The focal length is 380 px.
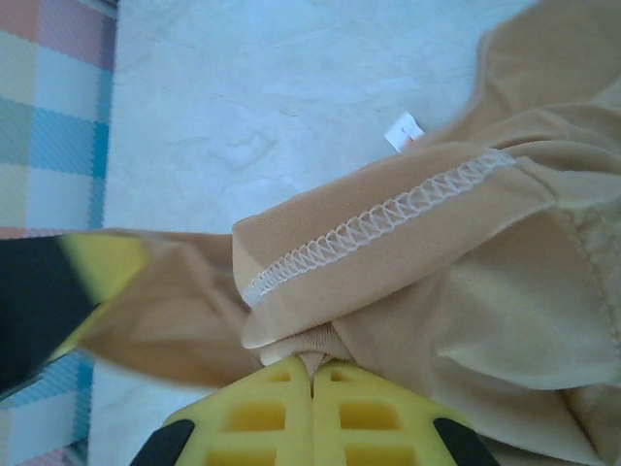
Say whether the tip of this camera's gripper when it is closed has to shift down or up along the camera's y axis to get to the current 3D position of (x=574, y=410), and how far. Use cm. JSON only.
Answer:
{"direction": "down", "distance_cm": 5.3}

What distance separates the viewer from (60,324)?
161mm

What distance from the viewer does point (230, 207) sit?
15.59 inches

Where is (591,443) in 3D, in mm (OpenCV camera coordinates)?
(144, 106, 192)

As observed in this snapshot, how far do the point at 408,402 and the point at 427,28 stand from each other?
0.943ft

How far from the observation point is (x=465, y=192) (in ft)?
0.27

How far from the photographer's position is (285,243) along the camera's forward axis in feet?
0.29

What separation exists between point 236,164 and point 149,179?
159 millimetres

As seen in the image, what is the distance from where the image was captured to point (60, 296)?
0.16 m

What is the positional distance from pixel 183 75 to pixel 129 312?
1.154ft

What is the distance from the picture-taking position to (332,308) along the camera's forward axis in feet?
0.28

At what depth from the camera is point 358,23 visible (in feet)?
1.03

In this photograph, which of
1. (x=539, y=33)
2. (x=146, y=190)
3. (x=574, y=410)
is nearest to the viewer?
(x=574, y=410)

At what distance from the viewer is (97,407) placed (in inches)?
21.49

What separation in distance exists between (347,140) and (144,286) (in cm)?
19.8

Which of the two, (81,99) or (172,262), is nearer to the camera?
(172,262)

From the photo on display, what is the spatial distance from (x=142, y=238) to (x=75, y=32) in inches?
21.76

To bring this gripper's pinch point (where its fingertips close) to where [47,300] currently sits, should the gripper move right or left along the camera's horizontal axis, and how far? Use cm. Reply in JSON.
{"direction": "left", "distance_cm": 11.2}

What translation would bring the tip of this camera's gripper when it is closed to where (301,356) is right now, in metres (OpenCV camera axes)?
(-0.003, -0.007, -0.005)

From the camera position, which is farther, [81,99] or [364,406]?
[81,99]

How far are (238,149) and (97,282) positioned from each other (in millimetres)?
247

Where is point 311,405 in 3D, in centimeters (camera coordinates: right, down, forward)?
(0.1, 3.0, 6.8)

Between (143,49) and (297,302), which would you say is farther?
(143,49)

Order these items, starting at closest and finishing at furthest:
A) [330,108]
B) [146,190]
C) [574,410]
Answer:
[574,410], [330,108], [146,190]

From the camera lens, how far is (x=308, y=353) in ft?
0.29

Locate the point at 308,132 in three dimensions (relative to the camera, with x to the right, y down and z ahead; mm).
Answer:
(2, -91, 341)

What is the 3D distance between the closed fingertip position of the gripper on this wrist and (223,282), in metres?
0.13
